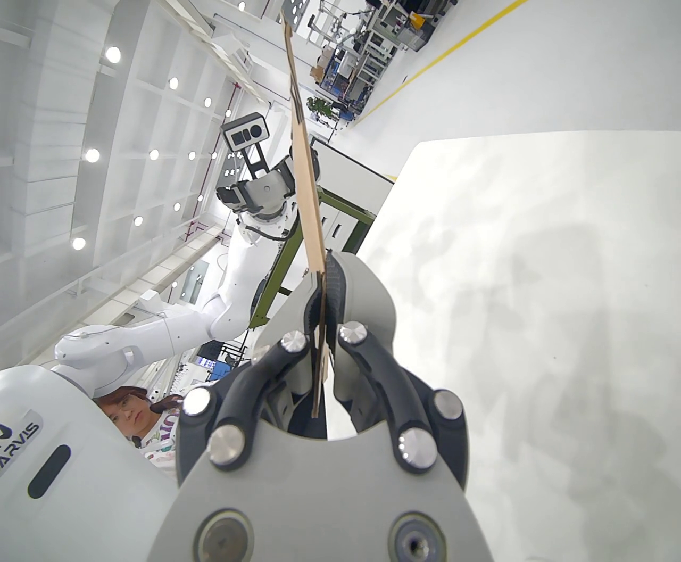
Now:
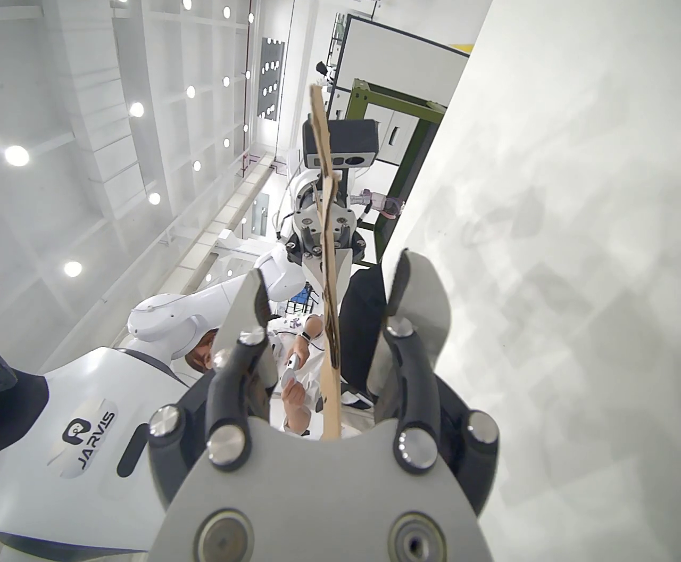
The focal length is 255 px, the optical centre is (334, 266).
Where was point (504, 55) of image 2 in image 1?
[411, 189]
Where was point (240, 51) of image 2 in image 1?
[211, 135]
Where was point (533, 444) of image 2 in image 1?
hidden
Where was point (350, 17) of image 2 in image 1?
[314, 139]
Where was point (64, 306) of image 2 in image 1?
out of view
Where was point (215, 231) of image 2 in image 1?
[138, 290]
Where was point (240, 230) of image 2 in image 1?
[167, 294]
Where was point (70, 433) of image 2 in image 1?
out of view
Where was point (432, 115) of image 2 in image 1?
[367, 219]
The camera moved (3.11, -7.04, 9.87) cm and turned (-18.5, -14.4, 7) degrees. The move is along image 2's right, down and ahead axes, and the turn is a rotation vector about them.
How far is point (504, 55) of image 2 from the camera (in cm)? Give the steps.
In image 1: (411, 189)
Lens distortion: too large to triangulate
Depth ≈ 30.5 cm
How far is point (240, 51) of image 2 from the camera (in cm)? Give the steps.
In image 1: (211, 135)
Lens distortion: too large to triangulate
Depth ≈ 536.0 cm
